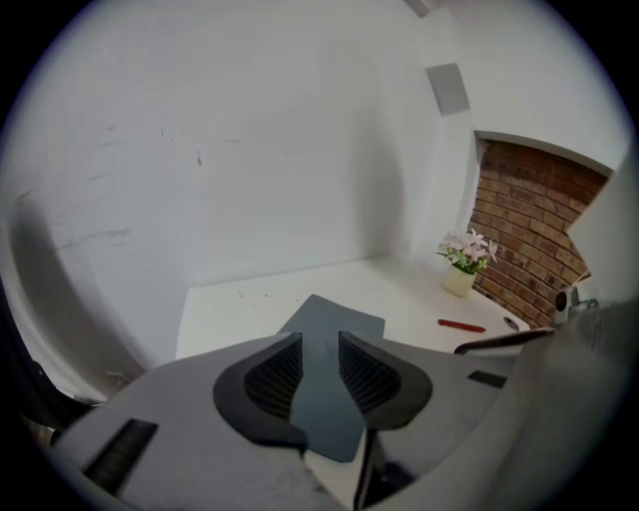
**Question:** Give the 3D distance separating pixel (188, 238) and the spot at (334, 323).
**Answer:** Estimated: 0.332 metres.

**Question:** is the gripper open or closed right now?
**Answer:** The gripper is open, with a gap between its two black fingers.

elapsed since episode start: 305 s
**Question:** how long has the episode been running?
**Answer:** 305 s

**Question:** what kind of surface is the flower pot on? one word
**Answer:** Table

**Question:** Which would the camera see as farther away: pixel (400, 242) or pixel (399, 210)?
**Answer:** Pixel (400, 242) sits farther back.

**Question:** Checking: how far is the spot at (334, 323) from my camera right now?
**Answer:** It's about 0.249 metres away.

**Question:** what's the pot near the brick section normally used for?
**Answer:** It's normally used to hold a plant or flowers.

**Question:** How far off is pixel (193, 209) from whoever took this picture?
**Answer:** Depth: 0.234 metres.

